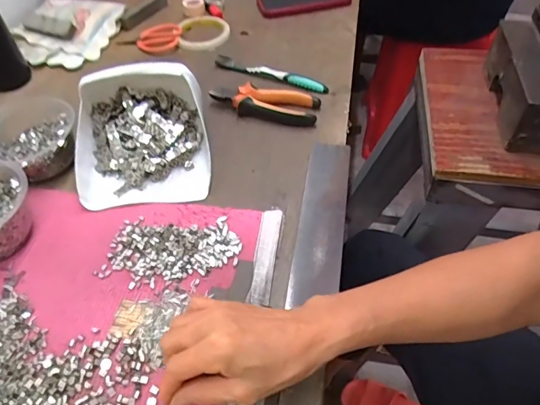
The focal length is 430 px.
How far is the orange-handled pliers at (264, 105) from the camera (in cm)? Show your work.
Edge pixels: (209, 90), (317, 109)
Physical size across the view ≈ 15.1 cm
Size in pixels = √((317 - 209)² + (109 - 90)²) = 110 px
Depth = focal length · physical size / size in pixels = 430 · 15.1 / 110 = 59.0 cm
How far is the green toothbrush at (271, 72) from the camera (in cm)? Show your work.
Edge pixels: (215, 60), (328, 88)
Physical size across the view ≈ 17.6 cm
Size in pixels = √((328 - 215)² + (88 - 60)²) = 116 px
Depth = focal length · physical size / size in pixels = 430 · 17.6 / 116 = 65.2 cm
